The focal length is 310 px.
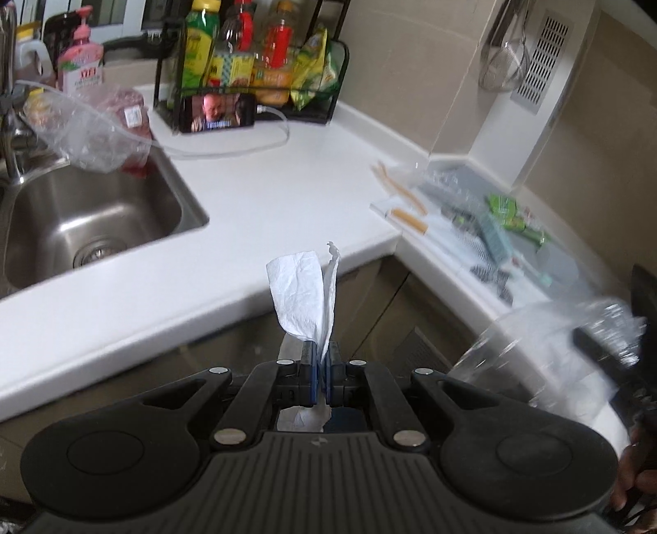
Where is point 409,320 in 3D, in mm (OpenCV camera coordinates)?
(151, 82, 504)

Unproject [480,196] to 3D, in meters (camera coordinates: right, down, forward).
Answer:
(0.368, -0.176, 0.617)

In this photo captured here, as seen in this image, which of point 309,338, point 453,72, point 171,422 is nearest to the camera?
point 171,422

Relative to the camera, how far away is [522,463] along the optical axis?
4.2 centimetres

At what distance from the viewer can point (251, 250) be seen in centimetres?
33.4

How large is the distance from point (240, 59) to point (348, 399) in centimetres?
62.8

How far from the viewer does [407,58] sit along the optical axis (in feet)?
1.725

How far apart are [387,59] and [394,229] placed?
0.442 meters

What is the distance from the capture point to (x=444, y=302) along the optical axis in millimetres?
437

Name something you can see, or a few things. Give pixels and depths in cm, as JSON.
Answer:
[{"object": "bottle rack", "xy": [329, 111], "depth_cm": 70.5}]

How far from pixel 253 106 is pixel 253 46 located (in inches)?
5.45

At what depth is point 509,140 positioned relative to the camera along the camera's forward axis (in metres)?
0.618

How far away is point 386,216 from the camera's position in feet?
1.492

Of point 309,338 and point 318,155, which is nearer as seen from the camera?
point 309,338

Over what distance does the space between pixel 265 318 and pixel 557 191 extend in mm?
873

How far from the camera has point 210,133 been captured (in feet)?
1.721

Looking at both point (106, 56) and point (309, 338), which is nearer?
point (309, 338)

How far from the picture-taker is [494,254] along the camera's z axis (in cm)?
45.3
